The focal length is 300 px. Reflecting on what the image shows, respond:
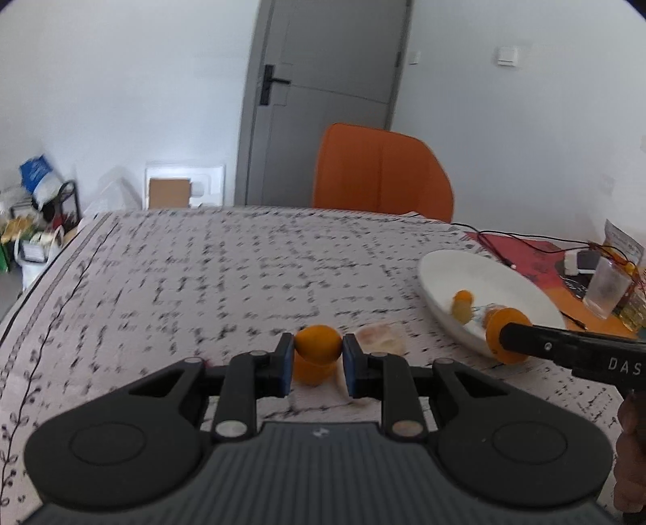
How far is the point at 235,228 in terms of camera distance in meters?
0.422

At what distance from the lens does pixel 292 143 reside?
62.34 inches

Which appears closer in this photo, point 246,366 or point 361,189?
point 246,366

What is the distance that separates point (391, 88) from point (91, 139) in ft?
5.885

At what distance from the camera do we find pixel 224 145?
149.3 centimetres

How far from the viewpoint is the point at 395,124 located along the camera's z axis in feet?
5.321

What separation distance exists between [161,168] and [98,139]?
1.489 feet

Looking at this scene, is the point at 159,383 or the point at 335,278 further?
the point at 335,278

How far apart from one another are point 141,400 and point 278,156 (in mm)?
1691

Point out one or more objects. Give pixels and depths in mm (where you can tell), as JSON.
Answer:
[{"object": "patterned tablecloth", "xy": [202, 283], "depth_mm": 293}, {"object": "clear cup", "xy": [608, 293]}]

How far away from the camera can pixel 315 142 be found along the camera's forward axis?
1.619 m

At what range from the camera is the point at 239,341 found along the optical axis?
0.240 m

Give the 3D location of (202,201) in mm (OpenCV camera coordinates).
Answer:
(-671, -385, 1580)

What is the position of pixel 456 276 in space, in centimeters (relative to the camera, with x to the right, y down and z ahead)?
(17.9, 0.8, 36.8)

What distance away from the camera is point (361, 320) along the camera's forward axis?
0.292 m

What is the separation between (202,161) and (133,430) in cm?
170.0

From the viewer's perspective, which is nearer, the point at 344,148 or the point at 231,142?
the point at 344,148

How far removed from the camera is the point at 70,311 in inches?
8.43
